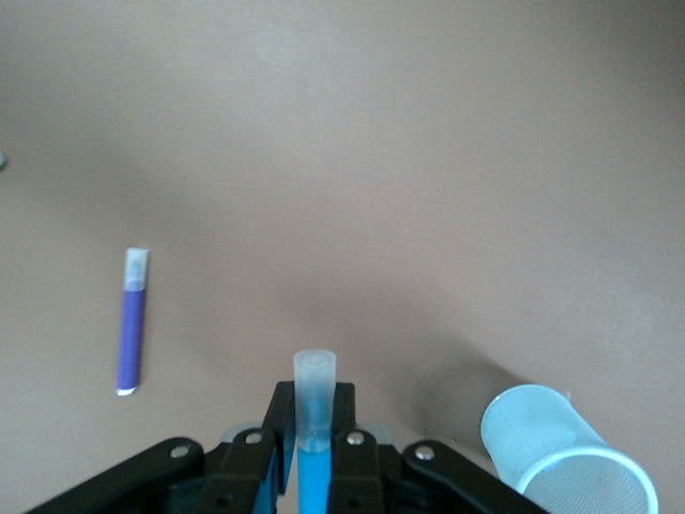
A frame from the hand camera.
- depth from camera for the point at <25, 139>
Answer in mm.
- It's about 349 mm away.
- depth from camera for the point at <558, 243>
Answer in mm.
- It's about 331 mm away.
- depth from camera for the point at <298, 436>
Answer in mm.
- It's about 153 mm away.
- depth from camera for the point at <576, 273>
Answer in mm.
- It's about 333 mm away.
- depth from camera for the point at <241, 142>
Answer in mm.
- It's about 337 mm away.
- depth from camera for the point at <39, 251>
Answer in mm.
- It's about 362 mm away.
